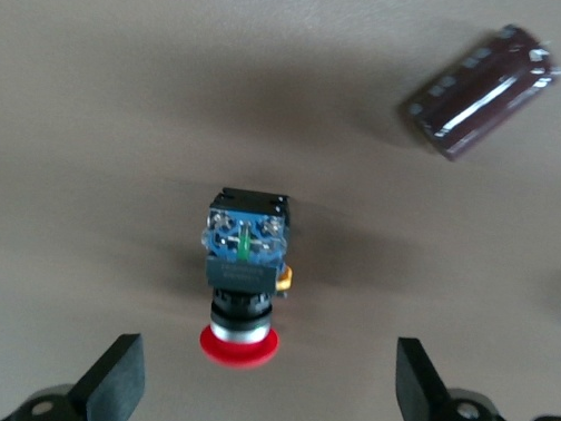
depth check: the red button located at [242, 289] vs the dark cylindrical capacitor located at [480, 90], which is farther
red button
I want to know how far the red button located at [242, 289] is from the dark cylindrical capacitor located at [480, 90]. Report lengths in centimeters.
13.1
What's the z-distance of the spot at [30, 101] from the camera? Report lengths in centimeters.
20.3
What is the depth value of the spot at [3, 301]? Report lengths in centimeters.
24.6
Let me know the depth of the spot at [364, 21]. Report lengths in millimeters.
176
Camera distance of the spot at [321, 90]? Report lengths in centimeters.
18.9
